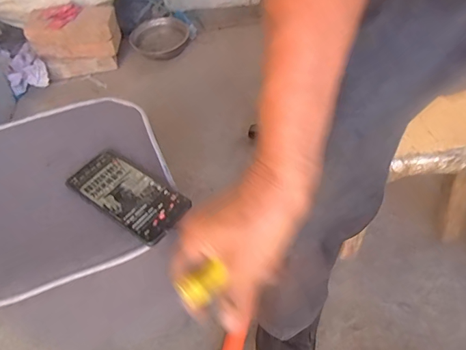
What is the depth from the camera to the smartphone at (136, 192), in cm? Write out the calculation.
Edges: (87, 163), (173, 226)
Actual span across the view: about 13.8 cm
Span in the image = sqrt((173 - 87)^2 + (226 - 163)^2) = 107 px
Focal length: about 390 px
Depth = focal length * actual span / span in the image = 390 * 13.8 / 107 = 50.3 cm
